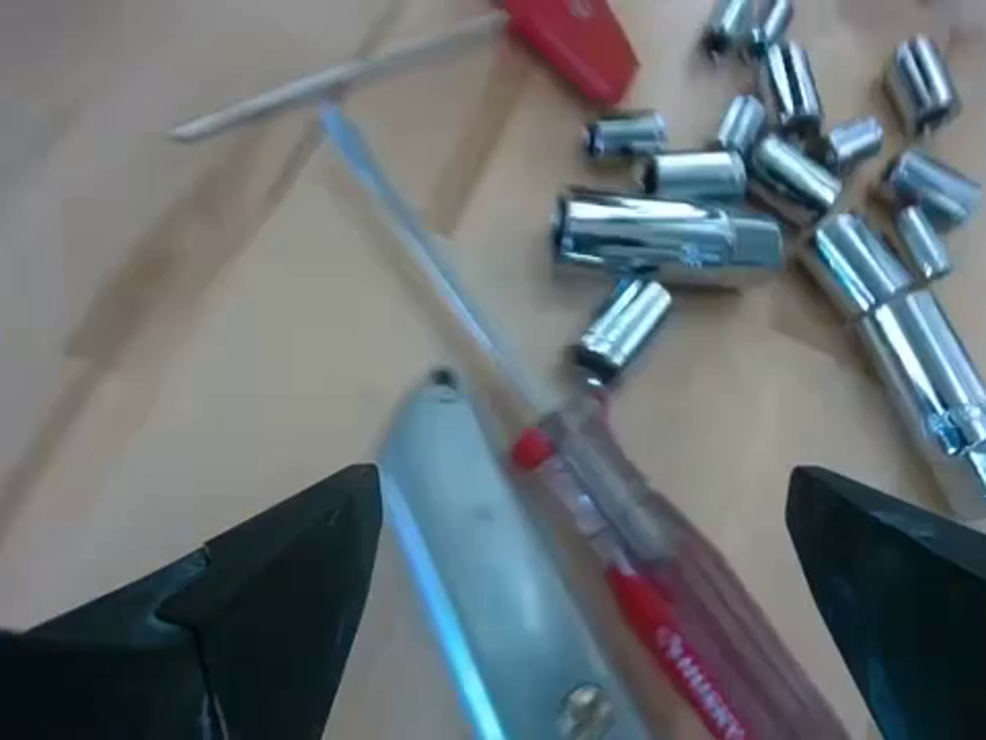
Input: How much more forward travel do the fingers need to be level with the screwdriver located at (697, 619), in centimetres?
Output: 1.4
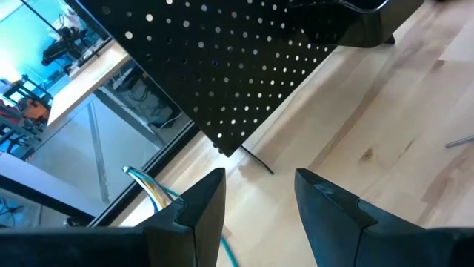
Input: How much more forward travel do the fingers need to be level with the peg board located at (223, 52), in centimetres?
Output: 19.2
